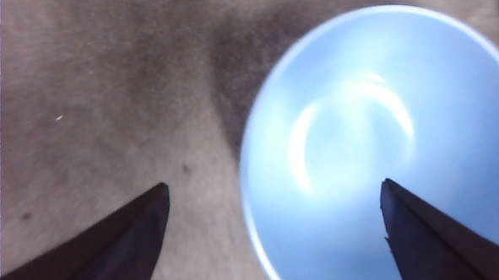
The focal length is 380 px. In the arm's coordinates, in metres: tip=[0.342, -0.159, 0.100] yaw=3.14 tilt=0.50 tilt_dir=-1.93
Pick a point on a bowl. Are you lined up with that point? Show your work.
Bowl: pixel (389, 151)
Where the gripper would land: (261, 180)
Error right in the picture ≈ 0.073 m
Error up in the picture ≈ 0.010 m
Picture right, in the arm's axes = (cos(yaw), sin(yaw)) = (cos(3.14), sin(3.14)) = (-1.000, 0.002)
Picture up, in the arm's axes = (-sin(yaw), cos(yaw)) = (-0.002, -1.000)
Move = error right · picture right + error up · picture up = 0.073 · (-1.000, 0.002) + 0.010 · (-0.002, -1.000) = (-0.073, -0.010) m
New position = tip + move = (0.342, -0.159) + (-0.073, -0.010) = (0.269, -0.169) m
Distance to move = √((-0.073)² + (-0.010)²) = 0.074 m
Lined up (within 0.02 m)? 0.074 ≥ 0.02, so no
